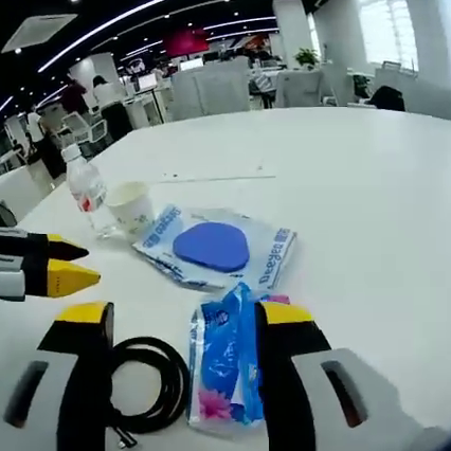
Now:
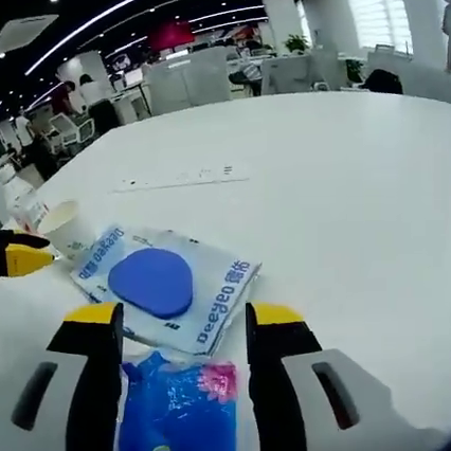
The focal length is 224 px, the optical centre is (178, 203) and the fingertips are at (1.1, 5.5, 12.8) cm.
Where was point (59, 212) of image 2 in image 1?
[126, 191]
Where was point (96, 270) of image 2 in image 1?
[159, 240]
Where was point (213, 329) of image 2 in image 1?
[273, 271]
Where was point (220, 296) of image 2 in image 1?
[274, 250]
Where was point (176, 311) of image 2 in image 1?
[238, 266]
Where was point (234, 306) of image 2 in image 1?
[284, 257]
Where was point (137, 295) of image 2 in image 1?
[203, 257]
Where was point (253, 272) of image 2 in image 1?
[293, 237]
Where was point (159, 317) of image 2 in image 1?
[224, 271]
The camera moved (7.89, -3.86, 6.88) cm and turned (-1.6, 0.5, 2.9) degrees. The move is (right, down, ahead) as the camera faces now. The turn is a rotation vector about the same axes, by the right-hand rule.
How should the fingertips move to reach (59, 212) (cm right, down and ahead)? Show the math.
Match in image 1: (126, 191)
Lens distortion: too large to triangulate
Depth by eye ≈ 28.6 cm
Right of the camera ≈ -17.0 cm
Down from the camera ≈ 1.2 cm
From the fingertips = (right, down, depth) − fingertips = (-17.0, 1.2, 28.6) − (1.1, 5.5, 12.8) = (-18.1, -4.3, 15.8) cm
Between the fingers? no
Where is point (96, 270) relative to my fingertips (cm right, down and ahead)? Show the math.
Match in image 1: (159, 240)
Lens distortion: too large to triangulate
Depth by eye ≈ 27.1 cm
Right of the camera ≈ -10.8 cm
Down from the camera ≈ 8.8 cm
From the fingertips = (right, down, depth) − fingertips = (-10.8, 8.8, 27.1) − (1.1, 5.5, 12.8) = (-11.9, 3.3, 14.3) cm
Between the fingers? no
